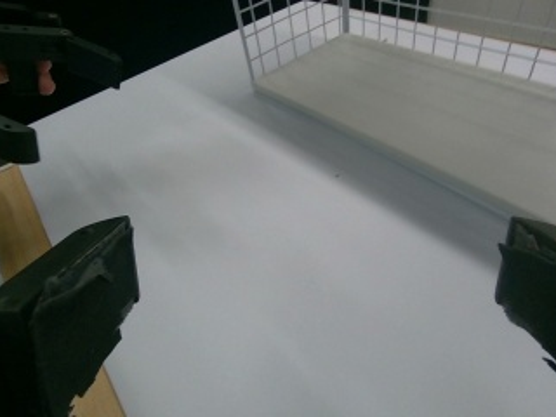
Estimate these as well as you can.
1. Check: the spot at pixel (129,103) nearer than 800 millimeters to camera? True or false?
true
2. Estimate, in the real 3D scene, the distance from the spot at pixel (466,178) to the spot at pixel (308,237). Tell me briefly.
It comes to 121 millimeters.
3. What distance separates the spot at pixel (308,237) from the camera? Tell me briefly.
The spot at pixel (308,237) sits about 277 millimeters away.
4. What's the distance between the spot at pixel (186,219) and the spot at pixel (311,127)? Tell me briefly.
I get 151 millimeters.
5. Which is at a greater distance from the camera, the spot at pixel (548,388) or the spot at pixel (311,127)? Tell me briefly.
The spot at pixel (311,127), I'd say.
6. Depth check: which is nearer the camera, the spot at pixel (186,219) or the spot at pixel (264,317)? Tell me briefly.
The closer one is the spot at pixel (264,317).
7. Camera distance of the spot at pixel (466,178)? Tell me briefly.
Roughly 267 millimeters from the viewpoint.
